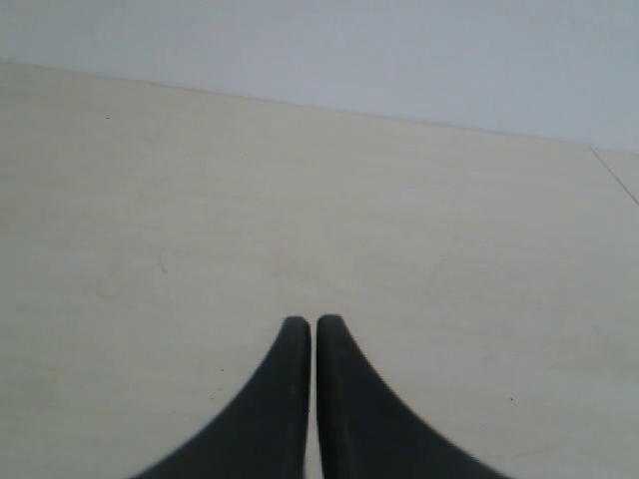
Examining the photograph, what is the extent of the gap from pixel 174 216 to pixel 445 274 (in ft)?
0.78

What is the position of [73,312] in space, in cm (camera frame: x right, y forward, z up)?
(-16.1, 32.6, -6.1)

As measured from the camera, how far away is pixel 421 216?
0.48 m

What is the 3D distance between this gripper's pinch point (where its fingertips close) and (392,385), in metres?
0.21

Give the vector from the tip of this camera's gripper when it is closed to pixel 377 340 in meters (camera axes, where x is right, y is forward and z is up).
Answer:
(0.042, 0.219, -0.052)

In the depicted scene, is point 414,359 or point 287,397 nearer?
point 287,397

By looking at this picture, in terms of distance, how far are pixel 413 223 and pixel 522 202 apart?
144mm

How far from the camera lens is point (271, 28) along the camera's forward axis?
612 mm

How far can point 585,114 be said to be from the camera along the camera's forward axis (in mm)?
662

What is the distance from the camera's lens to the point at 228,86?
66.0 centimetres

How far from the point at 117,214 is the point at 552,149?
1.793 ft

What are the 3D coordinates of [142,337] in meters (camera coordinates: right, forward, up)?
(-0.112, 0.316, -0.076)

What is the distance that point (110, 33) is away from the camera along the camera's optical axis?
62.5 centimetres

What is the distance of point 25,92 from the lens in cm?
58.6

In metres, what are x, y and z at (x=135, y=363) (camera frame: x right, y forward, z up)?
(-0.110, 0.300, -0.087)

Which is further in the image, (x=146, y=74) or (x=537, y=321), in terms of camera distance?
(x=146, y=74)

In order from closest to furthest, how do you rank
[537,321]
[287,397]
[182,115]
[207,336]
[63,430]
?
[287,397] < [63,430] < [207,336] < [537,321] < [182,115]

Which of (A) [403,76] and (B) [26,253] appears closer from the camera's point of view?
(B) [26,253]

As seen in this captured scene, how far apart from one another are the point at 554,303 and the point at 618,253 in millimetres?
124

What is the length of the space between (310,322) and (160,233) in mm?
322

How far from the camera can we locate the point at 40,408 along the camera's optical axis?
0.880ft

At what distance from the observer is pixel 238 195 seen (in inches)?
18.41

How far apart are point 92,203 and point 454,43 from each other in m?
0.46

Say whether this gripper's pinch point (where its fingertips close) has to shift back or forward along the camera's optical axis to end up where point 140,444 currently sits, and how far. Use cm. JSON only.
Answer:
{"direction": "forward", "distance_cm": 13.9}

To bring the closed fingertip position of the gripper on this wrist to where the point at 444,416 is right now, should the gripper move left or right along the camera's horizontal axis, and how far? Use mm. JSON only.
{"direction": "right", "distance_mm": 76}

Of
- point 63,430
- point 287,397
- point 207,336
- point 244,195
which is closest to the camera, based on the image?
point 287,397

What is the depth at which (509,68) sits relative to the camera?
62.9cm
